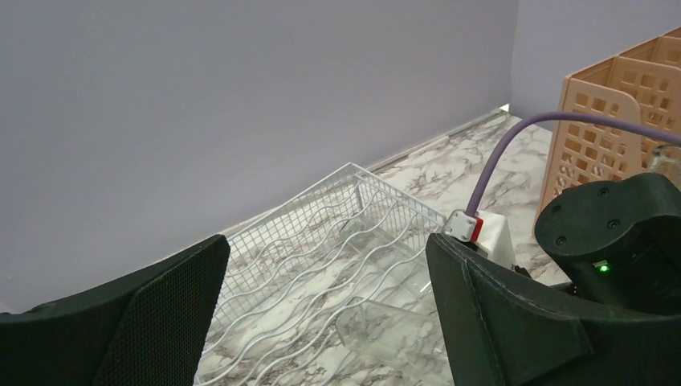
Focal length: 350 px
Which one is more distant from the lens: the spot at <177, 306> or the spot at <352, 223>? the spot at <352, 223>
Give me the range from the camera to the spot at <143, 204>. about 64.9 cm
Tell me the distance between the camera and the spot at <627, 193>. about 19.0 cm
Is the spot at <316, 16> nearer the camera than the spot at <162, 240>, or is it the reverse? the spot at <316, 16>
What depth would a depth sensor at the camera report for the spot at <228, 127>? about 64.1 cm
